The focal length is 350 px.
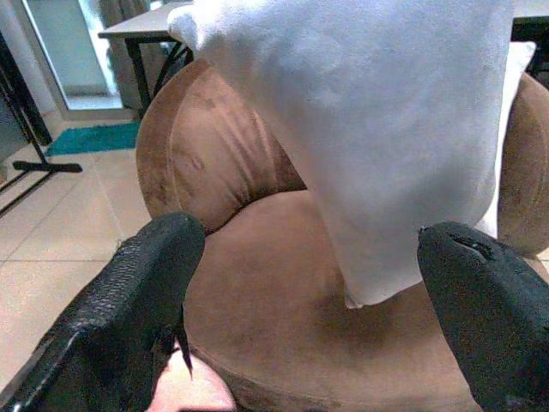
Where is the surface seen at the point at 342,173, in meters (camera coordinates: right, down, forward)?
(0.058, -0.028, 0.312)

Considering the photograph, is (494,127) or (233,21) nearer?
(233,21)

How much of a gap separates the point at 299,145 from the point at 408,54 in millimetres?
108

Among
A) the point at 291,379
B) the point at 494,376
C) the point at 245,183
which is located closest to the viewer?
the point at 494,376

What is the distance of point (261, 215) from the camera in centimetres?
81.3

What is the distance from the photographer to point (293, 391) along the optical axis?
1.731ft

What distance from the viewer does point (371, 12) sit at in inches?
9.66

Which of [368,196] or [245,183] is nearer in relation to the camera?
[368,196]

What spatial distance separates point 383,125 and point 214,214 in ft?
1.711

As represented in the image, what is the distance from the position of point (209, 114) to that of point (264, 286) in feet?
1.212

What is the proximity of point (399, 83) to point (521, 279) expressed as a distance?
0.767 feet

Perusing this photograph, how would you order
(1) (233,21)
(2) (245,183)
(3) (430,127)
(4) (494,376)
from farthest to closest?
(2) (245,183) → (3) (430,127) → (1) (233,21) → (4) (494,376)

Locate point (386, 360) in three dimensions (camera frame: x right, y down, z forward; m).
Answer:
(0.162, 0.232, 0.519)

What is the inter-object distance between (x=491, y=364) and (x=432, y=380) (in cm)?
52.2

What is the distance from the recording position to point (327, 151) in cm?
29.9

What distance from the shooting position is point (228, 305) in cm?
60.7

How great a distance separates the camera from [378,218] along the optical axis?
0.343 metres

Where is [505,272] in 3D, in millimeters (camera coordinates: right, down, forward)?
(46, 14, 71)

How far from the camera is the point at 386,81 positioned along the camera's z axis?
26.7 centimetres

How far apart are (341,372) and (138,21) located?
1.115 metres

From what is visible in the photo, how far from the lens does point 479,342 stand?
0.073 meters

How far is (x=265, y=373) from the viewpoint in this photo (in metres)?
0.540

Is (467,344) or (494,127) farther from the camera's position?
(494,127)
